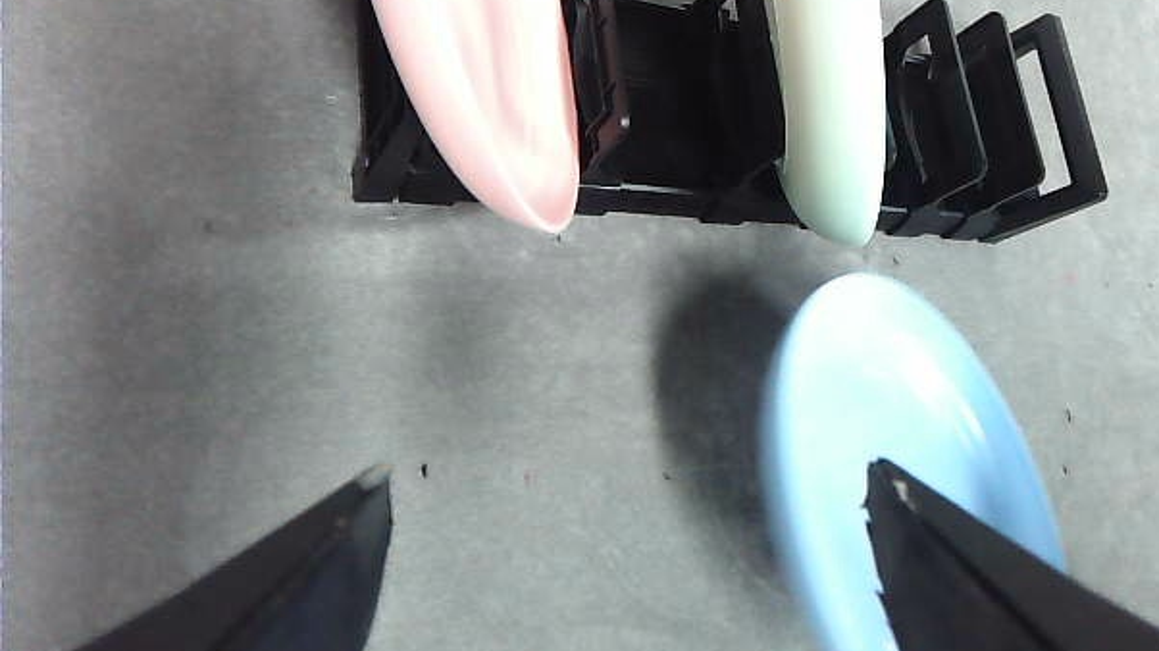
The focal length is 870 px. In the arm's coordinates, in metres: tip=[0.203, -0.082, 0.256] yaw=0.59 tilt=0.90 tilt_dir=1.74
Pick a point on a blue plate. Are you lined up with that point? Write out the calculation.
Blue plate: at (875, 376)
Going straight down, the gripper lands at: (331, 612)
Gap right in the picture ~ 0.238 m
Gap up in the picture ~ 0.114 m
Picture right, in the arm's axes = (cos(yaw), sin(yaw)) = (cos(0.59), sin(0.59)) = (0.831, 0.556)
Picture up, in the arm's axes = (-sin(yaw), cos(yaw)) = (-0.556, 0.831)
Move = gap right * picture right + gap up * picture up = 0.238 * (0.831, 0.556) + 0.114 * (-0.556, 0.831) = (0.134, 0.227) m
New position = tip + move = (0.203, -0.082) + (0.134, 0.227) = (0.337, 0.145) m
Length of the move = sqrt(0.134**2 + 0.227**2) = 0.264 m
Lined up (within 0.02 m)? 0.264 >= 0.02, so no
